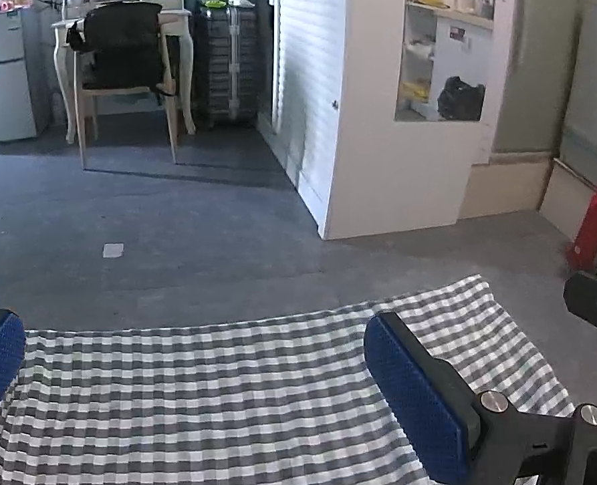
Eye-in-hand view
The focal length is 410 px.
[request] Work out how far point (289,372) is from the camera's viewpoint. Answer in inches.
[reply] It's roughly 15.1 in from the lens.
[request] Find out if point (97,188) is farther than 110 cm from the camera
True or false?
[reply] true
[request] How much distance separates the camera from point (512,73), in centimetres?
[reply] The camera is 134.7 cm from point (512,73).
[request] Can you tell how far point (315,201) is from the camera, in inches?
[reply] 60.2 in.
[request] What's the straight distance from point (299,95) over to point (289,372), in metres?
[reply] I get 1.408 m.
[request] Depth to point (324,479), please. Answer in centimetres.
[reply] Maybe 29.5 cm.
